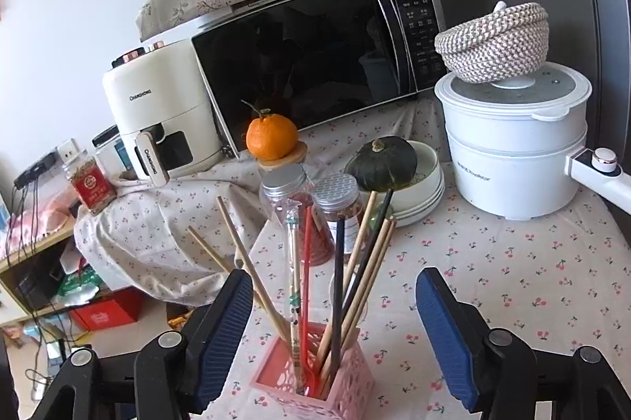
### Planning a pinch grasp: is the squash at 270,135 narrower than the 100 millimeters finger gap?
yes

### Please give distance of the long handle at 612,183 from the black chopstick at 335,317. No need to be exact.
around 343 millimeters

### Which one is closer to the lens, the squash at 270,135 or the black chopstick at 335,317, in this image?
the black chopstick

